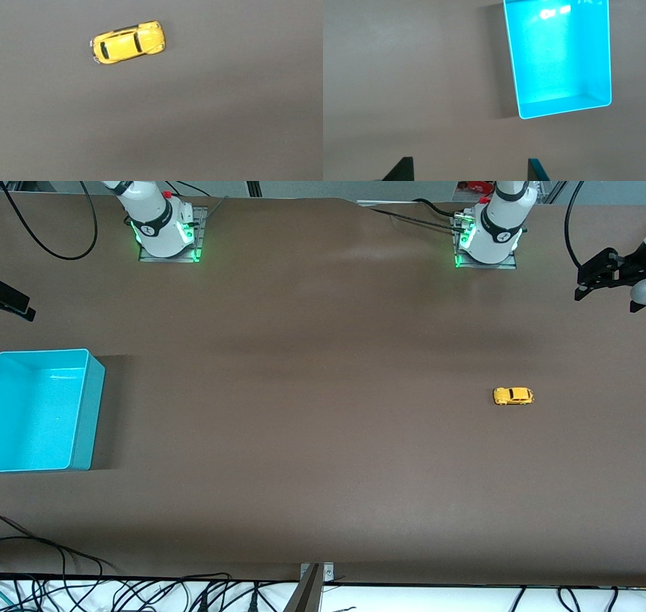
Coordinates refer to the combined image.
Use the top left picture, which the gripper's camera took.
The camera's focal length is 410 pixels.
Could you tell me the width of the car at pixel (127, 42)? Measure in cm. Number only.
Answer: 4.5
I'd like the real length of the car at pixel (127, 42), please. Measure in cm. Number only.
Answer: 10.9
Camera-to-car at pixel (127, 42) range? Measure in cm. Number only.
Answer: 59.3
